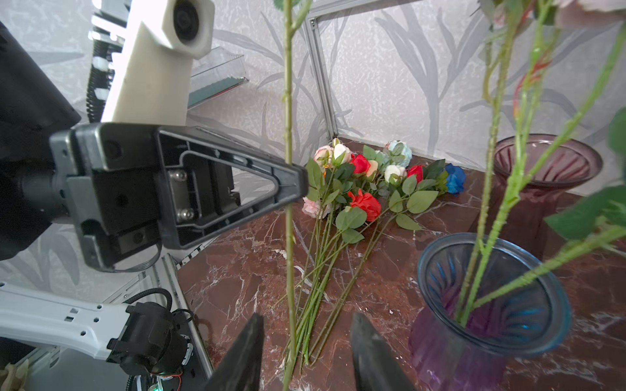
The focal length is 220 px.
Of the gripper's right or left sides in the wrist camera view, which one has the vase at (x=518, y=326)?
right
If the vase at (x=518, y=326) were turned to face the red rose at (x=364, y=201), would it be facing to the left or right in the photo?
left
